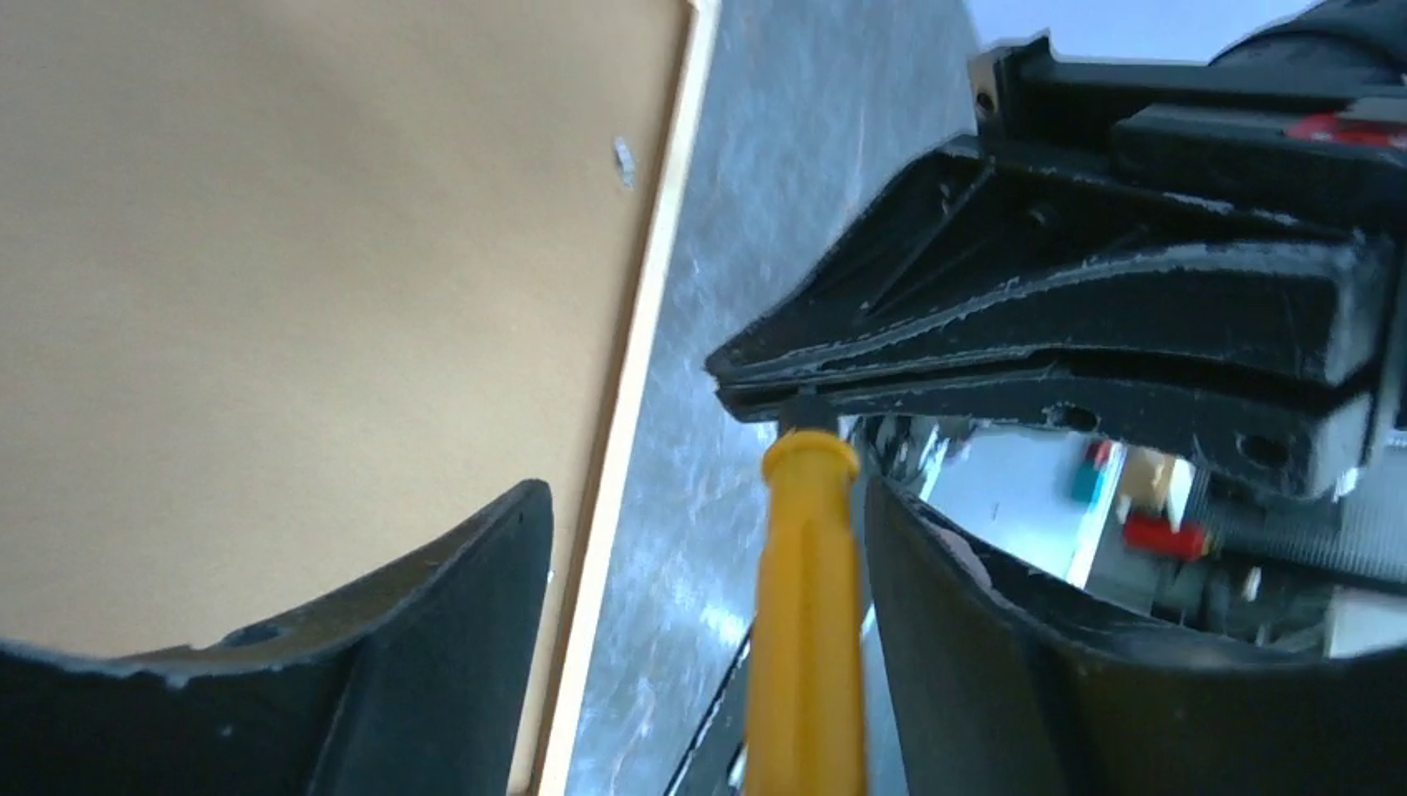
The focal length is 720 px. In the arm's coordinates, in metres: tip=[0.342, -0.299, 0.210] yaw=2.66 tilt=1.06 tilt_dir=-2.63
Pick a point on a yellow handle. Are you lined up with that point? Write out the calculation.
Yellow handle: pixel (805, 632)
Going straight down, the gripper lands at: (705, 489)
Error right in the image: about -0.016 m, ignoring height (the point only appears right of the landing spot because of the viewpoint)
Error up in the image: about -0.015 m
Image right, in the arm's axes = (cos(yaw), sin(yaw)) = (cos(2.66), sin(2.66)) = (-0.886, 0.463)
Image up, in the arm's axes = (-sin(yaw), cos(yaw)) = (-0.463, -0.886)
Move = error right * image right + error up * image up = -0.016 * (-0.886, 0.463) + (-0.015) * (-0.463, -0.886) = (0.021, 0.006) m
New position = tip + move = (0.342, -0.299) + (0.021, 0.006) = (0.363, -0.293) m
Distance to move = sqrt(0.021^2 + 0.006^2) = 0.022 m
Lined up (within 0.02 m)? 0.022 >= 0.02, so no
